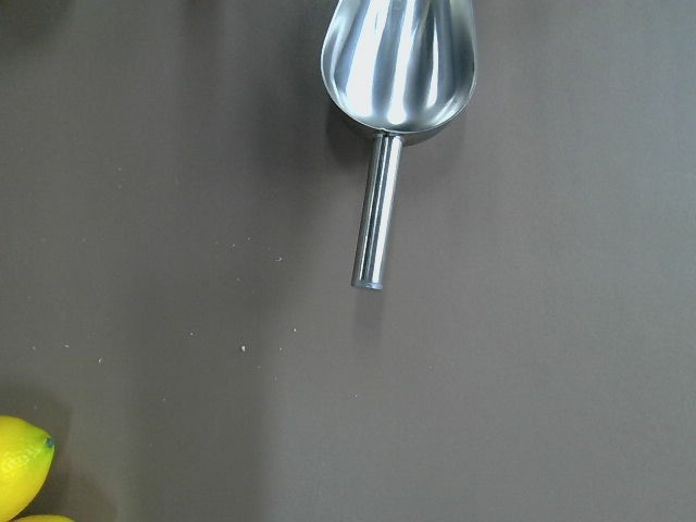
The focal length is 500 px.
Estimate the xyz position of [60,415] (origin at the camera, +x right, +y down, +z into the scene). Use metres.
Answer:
(-0.197, 0.107, 0.343)

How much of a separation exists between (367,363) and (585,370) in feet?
0.504

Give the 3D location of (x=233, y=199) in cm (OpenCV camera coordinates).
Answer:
(-8.1, -4.2, 35.0)

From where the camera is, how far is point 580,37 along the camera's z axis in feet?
1.181

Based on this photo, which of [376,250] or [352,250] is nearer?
[376,250]

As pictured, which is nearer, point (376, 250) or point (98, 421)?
point (376, 250)

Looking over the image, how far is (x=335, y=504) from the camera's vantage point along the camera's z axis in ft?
1.133

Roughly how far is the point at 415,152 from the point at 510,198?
7.4 cm

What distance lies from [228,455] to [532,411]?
21.2 centimetres

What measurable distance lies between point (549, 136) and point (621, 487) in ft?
0.827

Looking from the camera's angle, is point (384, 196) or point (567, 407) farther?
point (567, 407)

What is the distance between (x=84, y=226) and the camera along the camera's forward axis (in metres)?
0.347

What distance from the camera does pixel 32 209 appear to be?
347 mm

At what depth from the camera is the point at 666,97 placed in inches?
14.18

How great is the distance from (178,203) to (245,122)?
0.241ft

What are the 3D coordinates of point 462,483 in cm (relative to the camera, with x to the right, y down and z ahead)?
(7.8, 15.5, 34.8)

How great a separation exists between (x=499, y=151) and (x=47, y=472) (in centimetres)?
36.7

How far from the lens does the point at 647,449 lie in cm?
35.2

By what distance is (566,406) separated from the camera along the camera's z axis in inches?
13.83

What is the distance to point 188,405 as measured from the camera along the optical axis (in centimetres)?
34.5

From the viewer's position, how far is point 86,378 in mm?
344
